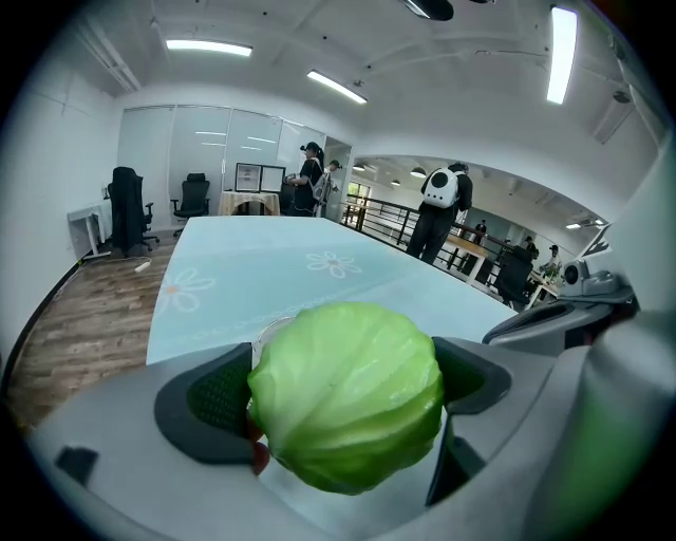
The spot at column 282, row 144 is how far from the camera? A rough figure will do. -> approx. 285 cm
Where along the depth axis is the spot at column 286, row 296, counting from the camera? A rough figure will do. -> approx. 28 cm
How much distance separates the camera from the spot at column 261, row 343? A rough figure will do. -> approx. 16 cm
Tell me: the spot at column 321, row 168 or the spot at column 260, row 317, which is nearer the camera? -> the spot at column 260, row 317
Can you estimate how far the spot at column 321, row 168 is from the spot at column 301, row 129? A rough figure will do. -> approx. 222 cm
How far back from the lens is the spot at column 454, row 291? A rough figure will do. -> approx. 42 cm
